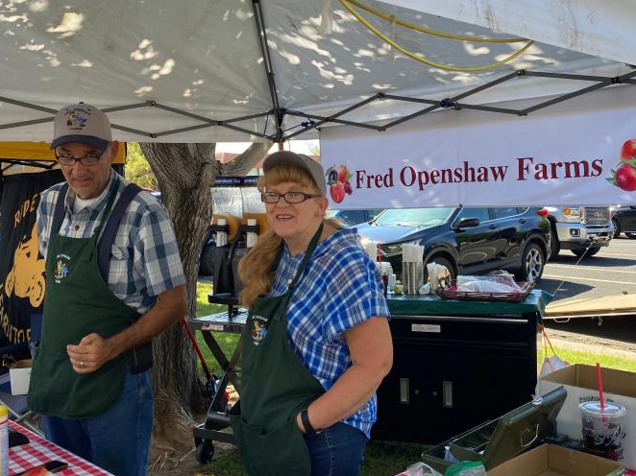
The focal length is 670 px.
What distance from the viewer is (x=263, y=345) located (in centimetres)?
195

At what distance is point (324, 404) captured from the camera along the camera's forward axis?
183 centimetres

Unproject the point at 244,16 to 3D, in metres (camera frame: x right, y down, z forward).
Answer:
(-0.38, -1.16, 3.49)

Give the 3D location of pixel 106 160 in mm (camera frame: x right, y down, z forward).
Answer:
(-776, -285, 2494)

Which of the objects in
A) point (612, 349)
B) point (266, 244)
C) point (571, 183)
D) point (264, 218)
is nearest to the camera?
point (266, 244)

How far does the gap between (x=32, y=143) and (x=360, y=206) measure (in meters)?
3.19

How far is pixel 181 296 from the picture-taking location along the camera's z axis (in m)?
2.47

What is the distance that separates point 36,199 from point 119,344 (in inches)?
147

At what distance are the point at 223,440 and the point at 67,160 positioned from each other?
2217mm

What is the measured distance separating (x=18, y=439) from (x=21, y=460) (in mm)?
172

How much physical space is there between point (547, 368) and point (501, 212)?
8.85m

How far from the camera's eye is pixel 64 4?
3034 mm

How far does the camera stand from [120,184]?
8.14ft

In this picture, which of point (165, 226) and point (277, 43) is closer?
point (165, 226)

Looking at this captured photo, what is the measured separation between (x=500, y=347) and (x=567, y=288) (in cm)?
782

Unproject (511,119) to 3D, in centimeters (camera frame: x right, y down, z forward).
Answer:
(111, -68, 374)

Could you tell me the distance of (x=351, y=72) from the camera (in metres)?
3.78

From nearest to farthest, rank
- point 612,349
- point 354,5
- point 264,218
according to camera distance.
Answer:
point 354,5 → point 264,218 → point 612,349

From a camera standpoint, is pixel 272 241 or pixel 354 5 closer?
pixel 272 241

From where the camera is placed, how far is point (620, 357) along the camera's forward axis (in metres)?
6.49

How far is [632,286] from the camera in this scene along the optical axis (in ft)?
37.0

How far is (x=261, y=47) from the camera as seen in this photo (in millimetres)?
3757

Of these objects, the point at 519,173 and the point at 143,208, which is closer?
the point at 143,208
